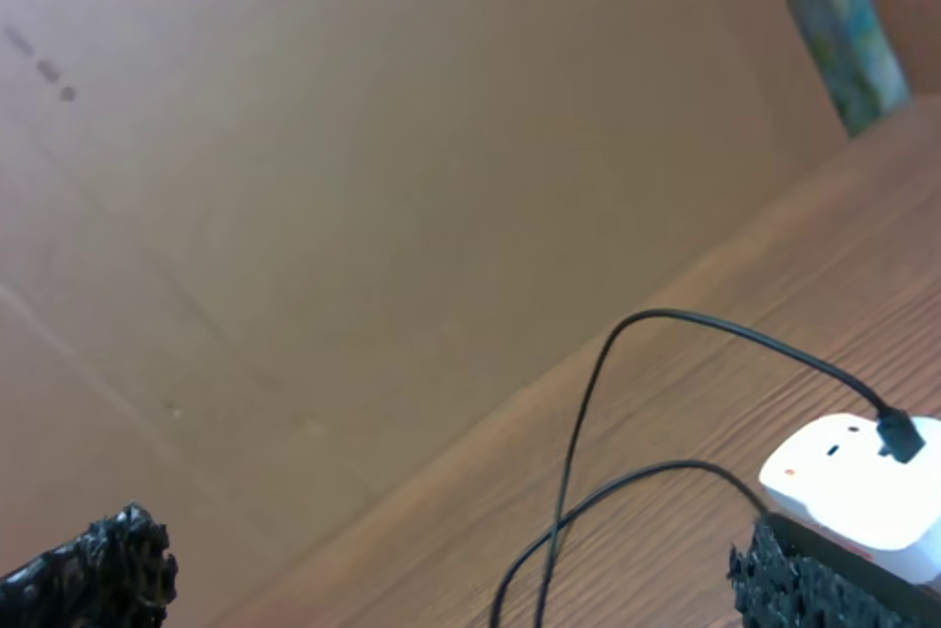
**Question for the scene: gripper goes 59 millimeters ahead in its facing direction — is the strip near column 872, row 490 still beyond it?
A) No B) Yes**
B) Yes

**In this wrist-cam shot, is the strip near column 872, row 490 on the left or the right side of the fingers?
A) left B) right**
B) right

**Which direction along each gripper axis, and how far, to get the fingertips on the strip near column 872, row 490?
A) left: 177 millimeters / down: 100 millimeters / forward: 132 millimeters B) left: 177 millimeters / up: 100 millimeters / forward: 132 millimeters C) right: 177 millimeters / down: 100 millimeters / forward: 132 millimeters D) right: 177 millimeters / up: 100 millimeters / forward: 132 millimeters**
C) right: 177 millimeters / down: 100 millimeters / forward: 132 millimeters

